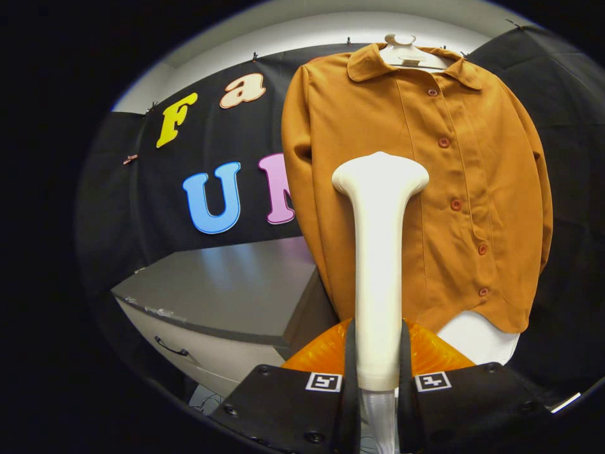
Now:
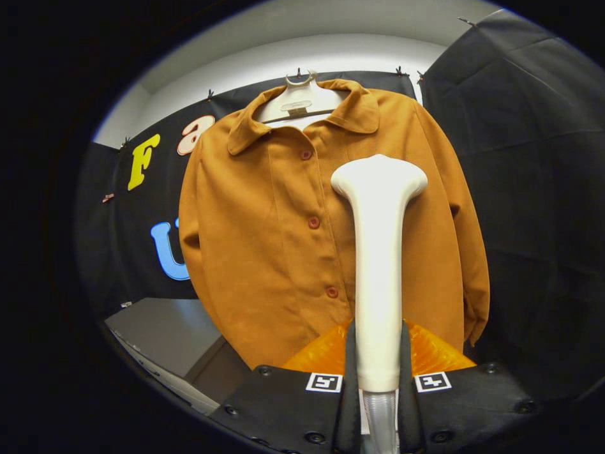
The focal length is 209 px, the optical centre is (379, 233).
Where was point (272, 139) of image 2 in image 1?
[397, 76]
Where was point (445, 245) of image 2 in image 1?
[531, 182]
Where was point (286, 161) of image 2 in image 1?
[415, 93]
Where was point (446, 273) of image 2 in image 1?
[531, 205]
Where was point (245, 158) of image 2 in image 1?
[369, 86]
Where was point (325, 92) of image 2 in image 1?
[427, 55]
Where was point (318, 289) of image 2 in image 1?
[444, 203]
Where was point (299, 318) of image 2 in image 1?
[422, 233]
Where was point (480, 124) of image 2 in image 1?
[527, 103]
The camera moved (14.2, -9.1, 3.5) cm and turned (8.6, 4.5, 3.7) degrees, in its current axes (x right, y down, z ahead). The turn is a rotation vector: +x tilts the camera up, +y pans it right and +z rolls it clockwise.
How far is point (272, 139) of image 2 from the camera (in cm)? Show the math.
Match in image 1: (397, 76)
Lens distortion: too large to triangulate
Depth ≈ 23.3 cm
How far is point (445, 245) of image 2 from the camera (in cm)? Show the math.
Match in image 1: (531, 182)
Lens distortion: too large to triangulate
Depth ≈ 28.1 cm
